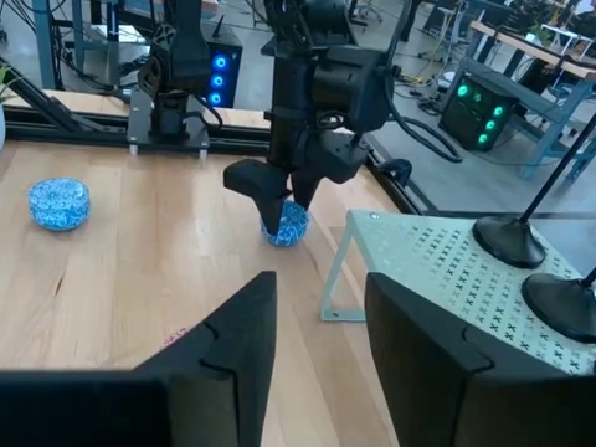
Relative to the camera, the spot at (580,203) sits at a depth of 3033 millimeters.
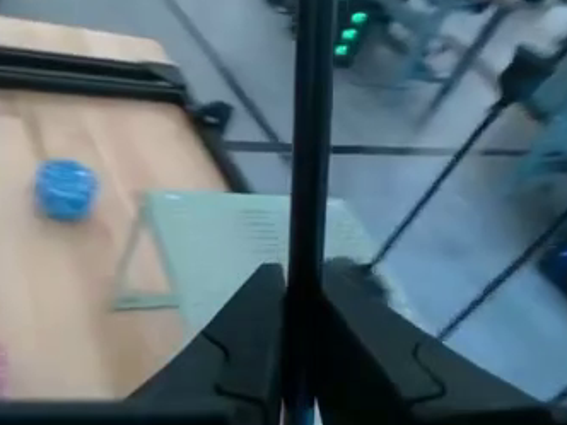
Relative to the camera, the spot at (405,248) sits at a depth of 2444 millimeters.
